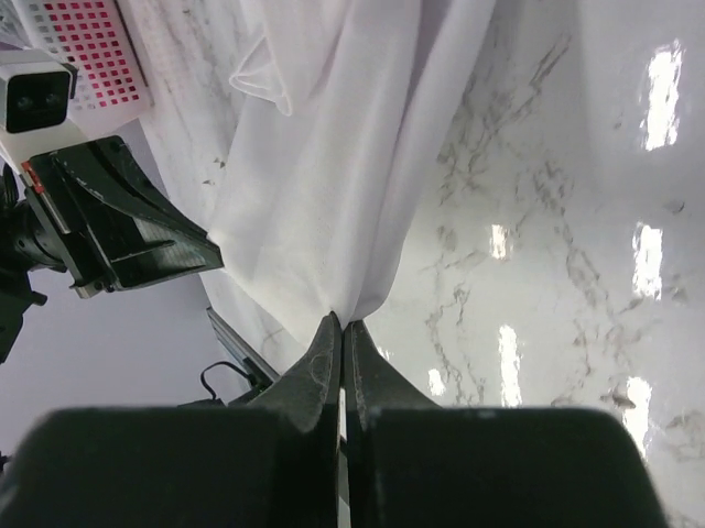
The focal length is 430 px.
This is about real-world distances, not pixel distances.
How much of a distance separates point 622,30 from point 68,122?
328mm

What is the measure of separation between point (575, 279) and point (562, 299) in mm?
12

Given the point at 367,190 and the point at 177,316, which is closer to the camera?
the point at 367,190

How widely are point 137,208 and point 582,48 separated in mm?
260

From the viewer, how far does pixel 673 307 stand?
0.133m

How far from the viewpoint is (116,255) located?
11.46 inches

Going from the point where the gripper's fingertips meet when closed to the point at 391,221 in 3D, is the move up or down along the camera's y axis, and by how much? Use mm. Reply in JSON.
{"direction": "up", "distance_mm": 36}

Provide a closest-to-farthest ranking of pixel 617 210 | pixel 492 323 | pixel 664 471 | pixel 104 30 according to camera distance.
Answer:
pixel 617 210 < pixel 664 471 < pixel 492 323 < pixel 104 30

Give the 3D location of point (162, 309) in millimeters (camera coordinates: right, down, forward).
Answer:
(-377, 89, 861)

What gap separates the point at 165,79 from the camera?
48.2 centimetres

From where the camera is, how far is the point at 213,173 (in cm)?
47.6

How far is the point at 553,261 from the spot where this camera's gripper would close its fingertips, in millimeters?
83

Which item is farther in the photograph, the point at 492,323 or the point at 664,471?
the point at 492,323

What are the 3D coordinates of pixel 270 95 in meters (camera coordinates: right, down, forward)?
(-0.046, -0.098, 0.248)

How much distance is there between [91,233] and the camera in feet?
0.926

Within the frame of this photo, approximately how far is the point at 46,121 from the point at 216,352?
2.399 ft

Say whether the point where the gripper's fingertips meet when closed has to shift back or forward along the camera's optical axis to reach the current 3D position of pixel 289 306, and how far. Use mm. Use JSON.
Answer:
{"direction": "forward", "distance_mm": 56}

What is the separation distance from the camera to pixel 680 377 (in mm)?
140

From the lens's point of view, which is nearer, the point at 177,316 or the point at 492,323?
the point at 492,323

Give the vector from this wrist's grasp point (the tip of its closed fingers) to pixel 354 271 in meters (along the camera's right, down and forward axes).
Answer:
(0.003, -0.019, 0.001)

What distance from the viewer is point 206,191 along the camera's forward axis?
0.530 meters

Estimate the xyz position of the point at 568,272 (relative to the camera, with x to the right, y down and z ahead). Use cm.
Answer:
(8.1, 0.3, 15.9)

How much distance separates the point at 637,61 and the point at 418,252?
0.131 m

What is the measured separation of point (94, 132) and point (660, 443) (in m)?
0.610

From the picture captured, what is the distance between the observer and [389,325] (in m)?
0.287

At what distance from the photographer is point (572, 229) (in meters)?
0.151

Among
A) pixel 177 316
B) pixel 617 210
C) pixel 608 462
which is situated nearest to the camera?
pixel 608 462
